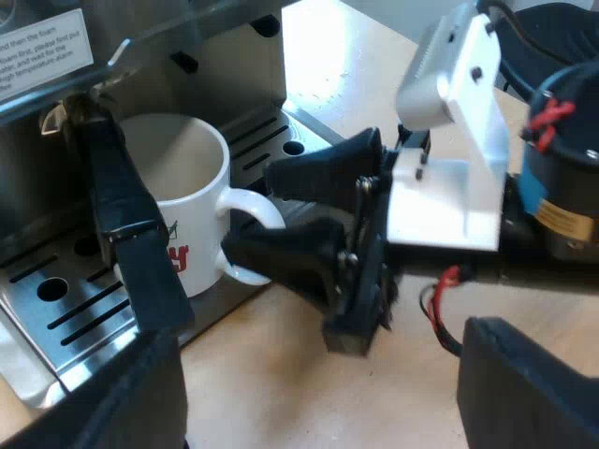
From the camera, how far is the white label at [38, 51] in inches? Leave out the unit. 8.5
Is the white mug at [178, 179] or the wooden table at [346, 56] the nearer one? white mug
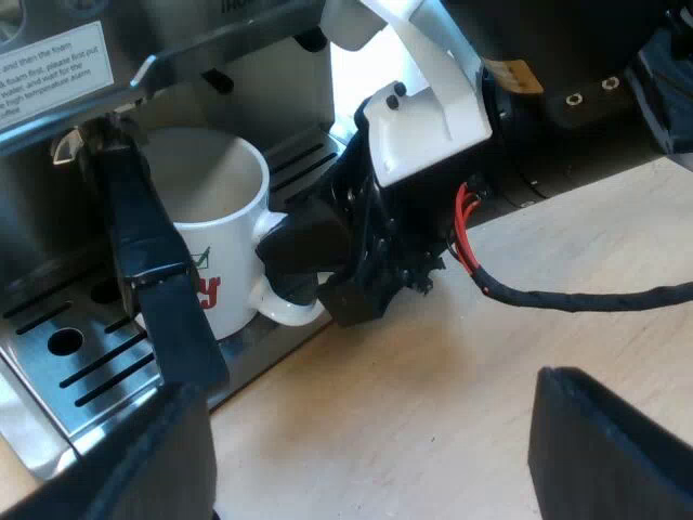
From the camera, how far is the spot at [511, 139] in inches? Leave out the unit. 9.5
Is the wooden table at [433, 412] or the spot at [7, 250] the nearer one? spot at [7, 250]
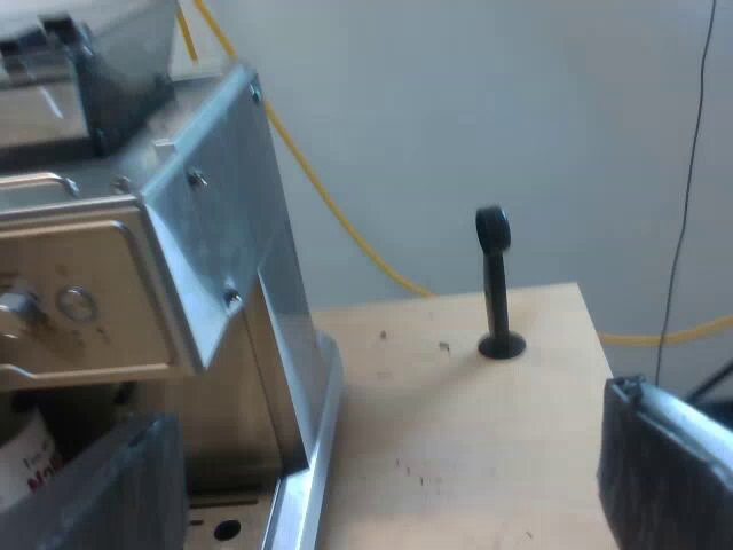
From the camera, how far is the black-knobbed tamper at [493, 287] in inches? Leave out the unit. 27.0
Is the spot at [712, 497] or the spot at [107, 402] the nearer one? spot at [712, 497]
